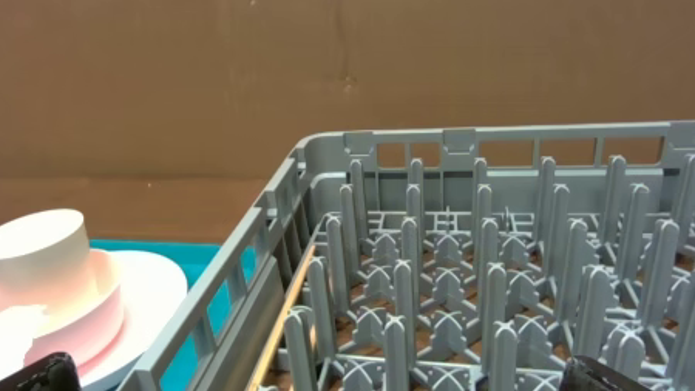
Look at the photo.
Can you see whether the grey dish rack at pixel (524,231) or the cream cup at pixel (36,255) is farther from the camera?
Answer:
grey dish rack
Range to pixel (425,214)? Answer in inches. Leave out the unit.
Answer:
19.7
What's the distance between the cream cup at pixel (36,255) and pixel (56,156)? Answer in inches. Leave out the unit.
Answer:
18.6
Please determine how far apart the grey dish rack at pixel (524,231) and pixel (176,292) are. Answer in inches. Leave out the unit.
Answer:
12.4
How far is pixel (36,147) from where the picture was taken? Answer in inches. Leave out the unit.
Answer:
29.2
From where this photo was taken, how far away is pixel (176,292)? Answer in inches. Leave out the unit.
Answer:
15.4
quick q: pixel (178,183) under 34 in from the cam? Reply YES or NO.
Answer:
YES
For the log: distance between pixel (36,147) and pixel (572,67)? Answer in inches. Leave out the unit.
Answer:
29.3
